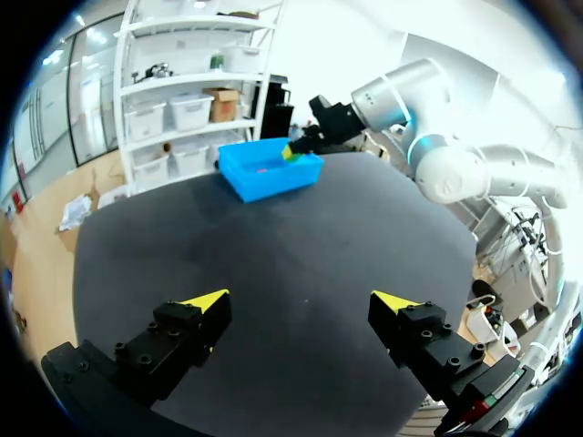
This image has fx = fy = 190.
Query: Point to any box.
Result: x=250, y=180
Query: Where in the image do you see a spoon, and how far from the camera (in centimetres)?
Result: can't see any spoon
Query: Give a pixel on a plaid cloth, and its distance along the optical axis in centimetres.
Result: not in the image
